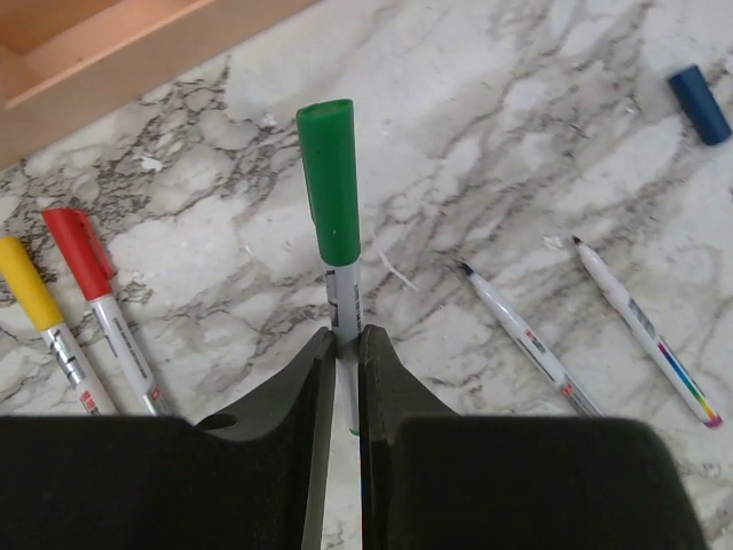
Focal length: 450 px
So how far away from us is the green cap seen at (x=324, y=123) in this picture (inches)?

Approx. 4 in.

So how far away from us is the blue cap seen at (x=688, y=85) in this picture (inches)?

Approx. 8 in.

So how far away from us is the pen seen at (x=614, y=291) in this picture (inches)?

Approx. 9 in.

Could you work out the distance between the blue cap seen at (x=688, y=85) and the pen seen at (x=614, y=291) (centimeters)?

Approx. 10 cm.

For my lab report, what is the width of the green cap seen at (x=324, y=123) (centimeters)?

Approx. 1 cm.

